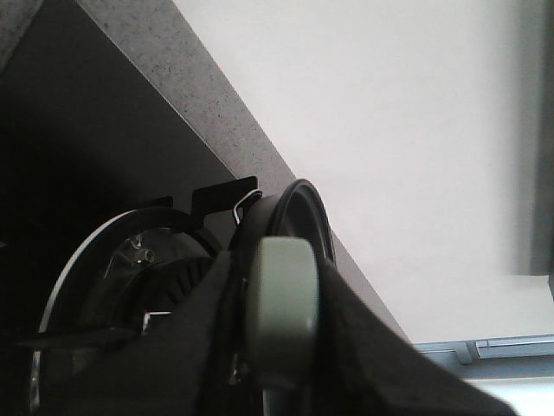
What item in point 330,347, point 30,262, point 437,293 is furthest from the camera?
point 437,293

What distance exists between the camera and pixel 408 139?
0.47m

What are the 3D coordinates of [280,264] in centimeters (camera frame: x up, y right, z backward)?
(-1.8, 0.1, -10.0)

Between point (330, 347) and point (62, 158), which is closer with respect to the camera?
point (330, 347)

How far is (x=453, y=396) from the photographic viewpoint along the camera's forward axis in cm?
6.1

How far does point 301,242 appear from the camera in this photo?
0.11 m

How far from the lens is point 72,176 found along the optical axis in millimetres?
232

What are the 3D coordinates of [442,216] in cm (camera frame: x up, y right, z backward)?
(-3.9, 23.5, -60.8)

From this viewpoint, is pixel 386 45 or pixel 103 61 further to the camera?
pixel 386 45

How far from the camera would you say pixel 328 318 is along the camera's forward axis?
9.1 cm

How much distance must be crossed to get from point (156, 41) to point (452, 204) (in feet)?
1.43

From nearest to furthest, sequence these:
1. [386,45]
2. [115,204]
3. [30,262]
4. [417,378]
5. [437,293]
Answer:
1. [417,378]
2. [30,262]
3. [115,204]
4. [386,45]
5. [437,293]

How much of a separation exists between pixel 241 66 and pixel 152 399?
380 mm

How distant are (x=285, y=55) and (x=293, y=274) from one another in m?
0.32

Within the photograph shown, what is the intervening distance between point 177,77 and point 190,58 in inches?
1.36

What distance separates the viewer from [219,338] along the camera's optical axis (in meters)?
0.08

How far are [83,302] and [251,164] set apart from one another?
0.28 meters

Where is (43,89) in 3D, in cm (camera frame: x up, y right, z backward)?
(5.3, -12.4, -22.7)

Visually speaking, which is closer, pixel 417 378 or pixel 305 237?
pixel 417 378

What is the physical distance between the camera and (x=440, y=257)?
0.72m

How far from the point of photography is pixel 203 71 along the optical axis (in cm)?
39.4

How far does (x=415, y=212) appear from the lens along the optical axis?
60.6 centimetres

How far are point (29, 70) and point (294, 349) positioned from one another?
0.21 m
